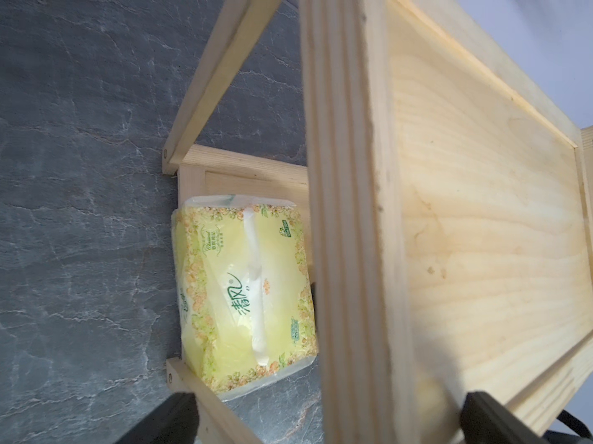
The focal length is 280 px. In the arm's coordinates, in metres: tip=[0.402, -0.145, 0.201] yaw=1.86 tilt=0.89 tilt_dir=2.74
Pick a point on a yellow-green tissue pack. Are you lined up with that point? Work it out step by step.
Yellow-green tissue pack: at (249, 340)
Where the gripper would land if lowered vertically: (211, 354)
Gap right in the picture ≈ 0.027 m
Gap up in the picture ≈ 0.006 m
Picture right, in the arm's axes = (cos(yaw), sin(yaw)) = (cos(1.86), sin(1.86)) = (-0.285, 0.958)
Picture up, in the arm's axes = (-sin(yaw), cos(yaw)) = (-0.958, -0.285)
Move = gap right × picture right + gap up × picture up = 0.027 × (-0.285, 0.958) + 0.006 × (-0.958, -0.285) = (-0.013, 0.024) m
New position = tip + move = (0.402, -0.145) + (-0.013, 0.024) = (0.389, -0.121) m
Distance to move = √((-0.013)² + 0.024²) = 0.027 m
Lined up (within 0.02 m)? 0.027 ≥ 0.02, so no
